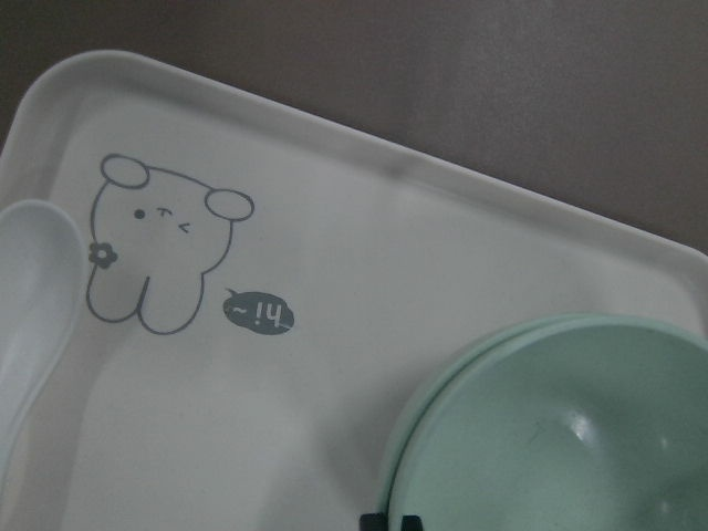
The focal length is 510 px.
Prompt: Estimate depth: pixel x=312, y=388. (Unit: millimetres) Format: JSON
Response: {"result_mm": 207}

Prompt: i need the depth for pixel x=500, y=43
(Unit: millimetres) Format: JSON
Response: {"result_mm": 227}

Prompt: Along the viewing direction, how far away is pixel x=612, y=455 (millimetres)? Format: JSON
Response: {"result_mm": 197}

